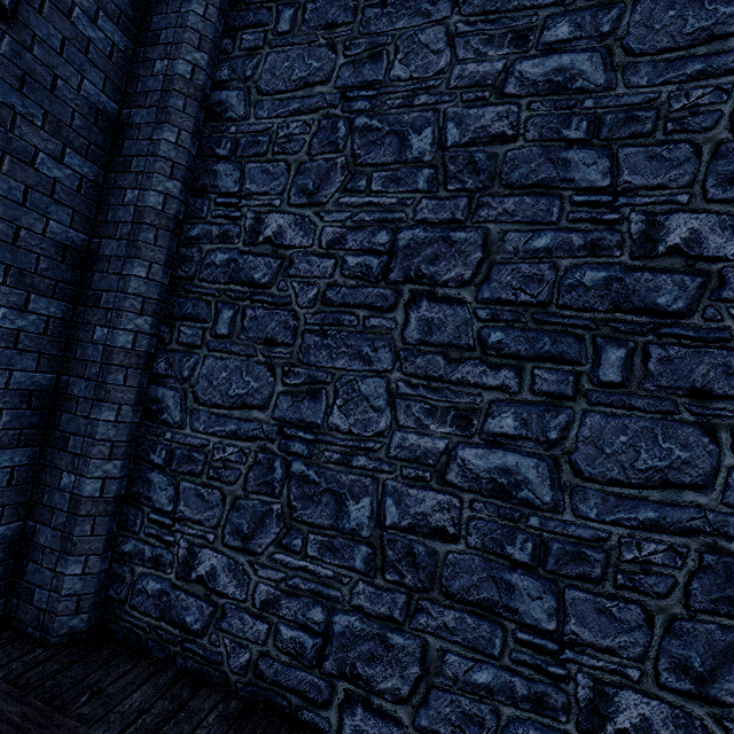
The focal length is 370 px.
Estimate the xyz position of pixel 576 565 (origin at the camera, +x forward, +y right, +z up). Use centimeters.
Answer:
(271, 154, -147)

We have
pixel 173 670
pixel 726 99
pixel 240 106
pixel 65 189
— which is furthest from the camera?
pixel 240 106

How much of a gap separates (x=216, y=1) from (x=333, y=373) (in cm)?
445

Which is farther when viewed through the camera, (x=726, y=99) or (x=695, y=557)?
(x=726, y=99)

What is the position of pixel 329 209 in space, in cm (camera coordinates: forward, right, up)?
(362, -37, 156)

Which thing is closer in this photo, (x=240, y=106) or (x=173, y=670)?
(x=173, y=670)

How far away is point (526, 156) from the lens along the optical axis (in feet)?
10.4

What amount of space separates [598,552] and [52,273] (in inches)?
214

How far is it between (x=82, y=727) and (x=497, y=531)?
3.44 m

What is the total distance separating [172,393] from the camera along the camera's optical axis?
386 centimetres

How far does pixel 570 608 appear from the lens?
2684mm

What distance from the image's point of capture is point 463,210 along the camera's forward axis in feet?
10.7

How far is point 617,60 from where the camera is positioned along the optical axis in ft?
10.0

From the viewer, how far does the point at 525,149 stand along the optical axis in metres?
3.17

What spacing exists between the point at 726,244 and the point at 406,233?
7.87 ft

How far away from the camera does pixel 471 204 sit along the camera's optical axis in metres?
3.24

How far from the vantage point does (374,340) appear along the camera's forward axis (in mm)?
3336

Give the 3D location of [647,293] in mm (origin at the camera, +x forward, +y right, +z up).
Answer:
(2795, 2135, 563)

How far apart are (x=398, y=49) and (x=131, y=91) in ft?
9.77

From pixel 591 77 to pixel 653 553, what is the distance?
3.80m

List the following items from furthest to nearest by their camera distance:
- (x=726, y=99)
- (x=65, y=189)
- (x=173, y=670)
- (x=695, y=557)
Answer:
(x=65, y=189) → (x=173, y=670) → (x=726, y=99) → (x=695, y=557)

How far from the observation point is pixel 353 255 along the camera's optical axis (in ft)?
11.5

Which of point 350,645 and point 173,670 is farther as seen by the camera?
point 173,670
